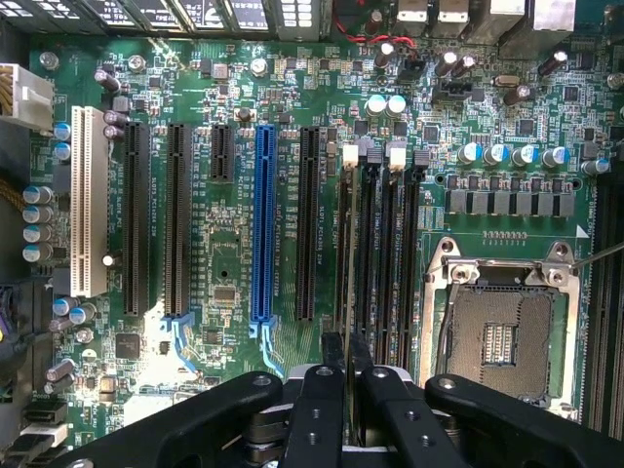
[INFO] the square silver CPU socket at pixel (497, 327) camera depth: 18.5 cm
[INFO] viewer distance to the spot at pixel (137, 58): 17.9 cm
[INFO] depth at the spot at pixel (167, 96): 18.1 cm
